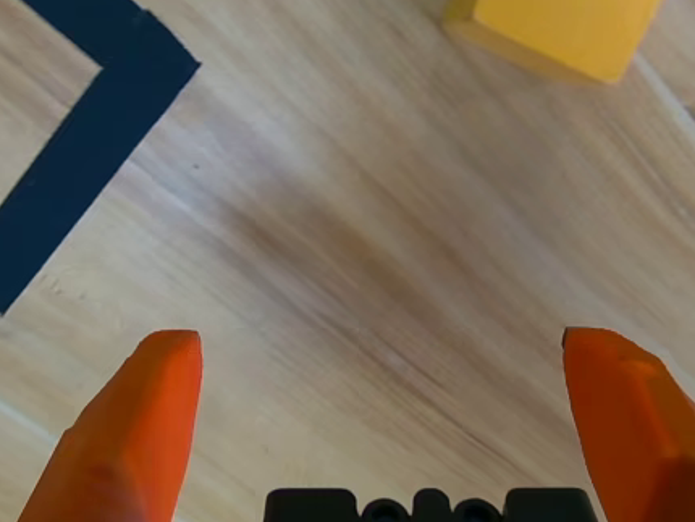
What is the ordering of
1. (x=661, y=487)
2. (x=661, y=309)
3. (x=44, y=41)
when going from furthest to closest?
(x=661, y=309) → (x=44, y=41) → (x=661, y=487)

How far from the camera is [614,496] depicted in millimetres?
115

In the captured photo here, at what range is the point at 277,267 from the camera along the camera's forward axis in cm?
20.1

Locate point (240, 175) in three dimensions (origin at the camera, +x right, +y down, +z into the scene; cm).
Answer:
(-3.2, -2.5, 19.2)

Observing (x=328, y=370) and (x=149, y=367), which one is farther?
(x=328, y=370)

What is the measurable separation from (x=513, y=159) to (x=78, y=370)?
15.5 cm

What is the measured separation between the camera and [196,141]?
0.189 m

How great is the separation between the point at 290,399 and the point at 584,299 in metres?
0.104

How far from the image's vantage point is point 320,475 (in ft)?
0.734

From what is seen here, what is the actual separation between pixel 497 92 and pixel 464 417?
10.8cm

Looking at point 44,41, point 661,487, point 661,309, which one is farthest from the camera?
point 661,309

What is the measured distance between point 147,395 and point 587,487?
0.182 meters

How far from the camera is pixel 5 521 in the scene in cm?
22.5

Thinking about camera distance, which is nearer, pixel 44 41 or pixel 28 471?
pixel 44 41

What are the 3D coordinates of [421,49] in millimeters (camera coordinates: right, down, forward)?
(21, -59, 184)

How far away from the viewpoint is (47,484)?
0.093 m

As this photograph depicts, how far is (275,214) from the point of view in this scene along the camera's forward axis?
0.196 meters

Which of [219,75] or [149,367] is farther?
[219,75]

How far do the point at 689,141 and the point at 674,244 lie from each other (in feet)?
0.106

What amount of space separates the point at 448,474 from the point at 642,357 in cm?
12.0

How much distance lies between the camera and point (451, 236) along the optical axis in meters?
0.199

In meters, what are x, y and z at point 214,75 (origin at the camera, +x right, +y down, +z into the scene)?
(-0.038, -0.052, 0.184)

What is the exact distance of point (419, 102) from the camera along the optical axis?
7.39 inches
